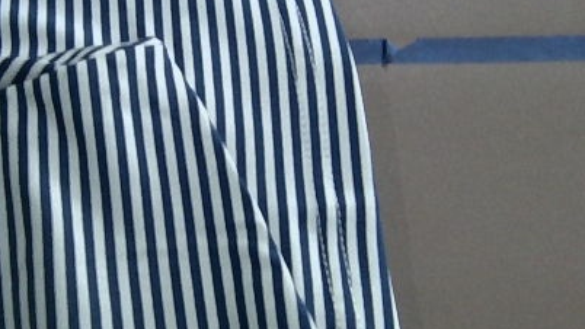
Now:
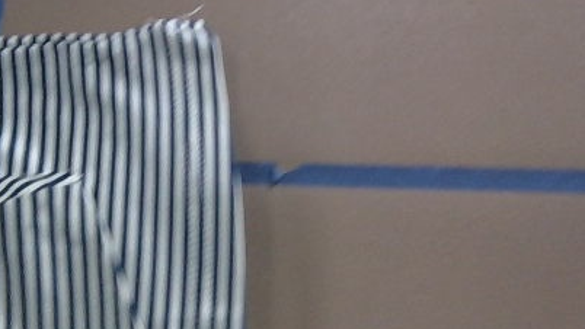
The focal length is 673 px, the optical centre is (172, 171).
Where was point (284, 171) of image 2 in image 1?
[398, 46]
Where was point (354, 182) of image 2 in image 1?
[481, 55]
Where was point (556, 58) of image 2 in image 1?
out of view
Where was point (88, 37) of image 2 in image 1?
out of view
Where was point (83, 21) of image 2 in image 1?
out of view
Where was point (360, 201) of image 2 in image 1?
[491, 76]
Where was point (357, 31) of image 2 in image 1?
out of view
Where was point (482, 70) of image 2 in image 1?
out of view
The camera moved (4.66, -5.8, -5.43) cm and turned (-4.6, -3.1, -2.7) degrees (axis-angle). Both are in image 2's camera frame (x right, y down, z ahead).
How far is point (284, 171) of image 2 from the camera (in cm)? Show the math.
Same point in image 1: (398, 46)
Lens distortion: small
Without the rotation = (398, 46) rotated by (4.6, 3.1, 2.7) degrees = (451, -2)
Parallax in y = -2 - 171 = -173 px
Pixels from centre = -2 - 171 = -173 px
Depth = (focal length × move down - pixels from centre × move ahead) / parallax = (673 × (-5.8) - (-173) × (-5.43)) / (-173) = (-3903.4 - 939.39) / (-173) = -4842.79 / (-173) = 28.0 cm
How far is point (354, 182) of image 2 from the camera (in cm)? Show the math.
Same point in image 1: (481, 55)
Lens distortion: small
Without the rotation = (481, 55) rotated by (4.6, 3.1, 2.7) degrees = (539, 11)
Parallax in x = 539 - 354 = 185 px
Pixels from centre = 539 - 172 = 367 px
Depth = (focal length × move right - pixels from centre × move ahead) / parallax = (673 × 4.66 - 367 × (-5.43)) / 185 = (3136.18 - (-1992.81)) / 185 = 5128.99 / 185 = 27.7 cm
